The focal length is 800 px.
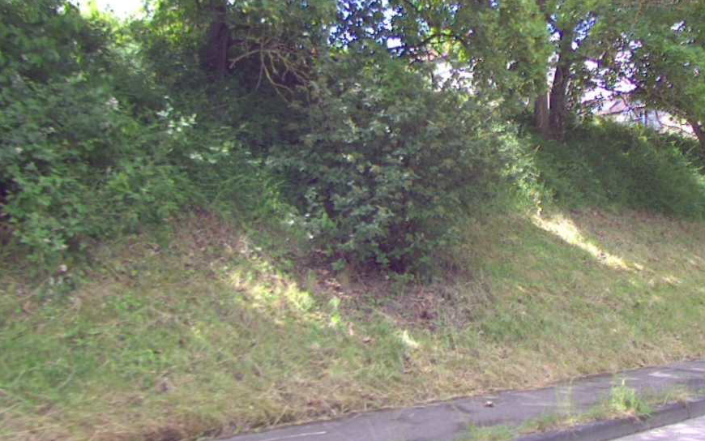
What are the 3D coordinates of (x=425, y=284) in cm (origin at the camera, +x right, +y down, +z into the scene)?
(95, 82, 1068)

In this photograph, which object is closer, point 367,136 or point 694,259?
point 367,136

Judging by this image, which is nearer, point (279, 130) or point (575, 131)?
point (279, 130)

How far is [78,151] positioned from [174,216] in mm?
1452

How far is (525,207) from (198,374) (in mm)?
10665

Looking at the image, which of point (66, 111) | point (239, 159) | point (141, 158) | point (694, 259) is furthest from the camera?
point (694, 259)

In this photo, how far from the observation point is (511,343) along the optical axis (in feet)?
31.9

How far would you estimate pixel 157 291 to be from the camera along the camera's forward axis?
812 cm

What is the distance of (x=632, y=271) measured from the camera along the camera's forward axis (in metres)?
14.7

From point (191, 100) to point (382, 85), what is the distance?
286 centimetres

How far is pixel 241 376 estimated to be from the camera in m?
7.02

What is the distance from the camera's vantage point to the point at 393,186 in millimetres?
10134

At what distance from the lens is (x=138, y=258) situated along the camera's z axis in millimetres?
8503

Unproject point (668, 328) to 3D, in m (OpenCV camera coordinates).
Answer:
(4.53, 1.51, 11.88)

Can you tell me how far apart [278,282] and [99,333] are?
8.83ft

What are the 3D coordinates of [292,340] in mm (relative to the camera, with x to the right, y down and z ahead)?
(-608, 1150, 7960)

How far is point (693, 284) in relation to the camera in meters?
15.4

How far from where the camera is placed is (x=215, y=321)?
7.77 metres

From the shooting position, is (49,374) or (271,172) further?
(271,172)

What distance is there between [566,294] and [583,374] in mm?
3246

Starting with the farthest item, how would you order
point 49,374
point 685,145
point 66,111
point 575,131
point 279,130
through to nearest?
point 685,145
point 575,131
point 279,130
point 66,111
point 49,374

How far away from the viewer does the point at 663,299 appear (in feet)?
43.7

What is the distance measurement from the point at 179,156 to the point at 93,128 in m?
1.66
